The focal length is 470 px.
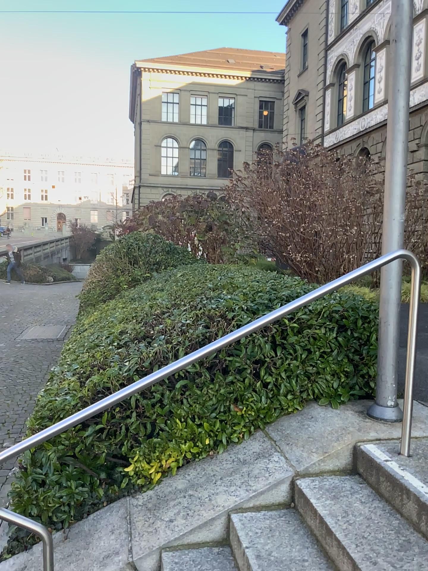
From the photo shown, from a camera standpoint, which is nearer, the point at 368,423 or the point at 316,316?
the point at 368,423

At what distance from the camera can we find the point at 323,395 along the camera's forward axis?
3.00 metres

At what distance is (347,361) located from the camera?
3.15 m

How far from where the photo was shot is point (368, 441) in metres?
2.40

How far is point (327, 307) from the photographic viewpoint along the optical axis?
3.13 m

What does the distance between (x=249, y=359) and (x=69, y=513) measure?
1.39 meters

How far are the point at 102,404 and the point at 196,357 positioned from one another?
0.58m

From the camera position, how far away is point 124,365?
2.95 m

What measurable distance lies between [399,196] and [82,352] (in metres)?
2.52

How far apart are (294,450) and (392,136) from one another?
1806mm

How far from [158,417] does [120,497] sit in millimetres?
549

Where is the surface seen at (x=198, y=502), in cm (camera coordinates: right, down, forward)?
(-8, 116, 246)

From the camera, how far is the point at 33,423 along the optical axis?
9.54 feet

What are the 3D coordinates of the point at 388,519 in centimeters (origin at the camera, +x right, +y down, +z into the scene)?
(73, 100, 197)

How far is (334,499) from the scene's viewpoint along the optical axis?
211 cm

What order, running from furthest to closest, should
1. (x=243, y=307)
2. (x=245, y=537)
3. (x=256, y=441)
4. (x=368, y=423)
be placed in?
(x=243, y=307) → (x=256, y=441) → (x=368, y=423) → (x=245, y=537)

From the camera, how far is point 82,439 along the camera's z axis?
114 inches

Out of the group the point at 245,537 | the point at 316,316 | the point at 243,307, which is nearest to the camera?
the point at 245,537

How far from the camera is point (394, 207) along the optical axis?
266cm

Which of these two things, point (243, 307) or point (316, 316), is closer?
point (316, 316)

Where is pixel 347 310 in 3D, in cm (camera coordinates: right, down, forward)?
(90, 21, 315)

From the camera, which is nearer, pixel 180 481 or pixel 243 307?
pixel 180 481

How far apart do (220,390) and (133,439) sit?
687 mm
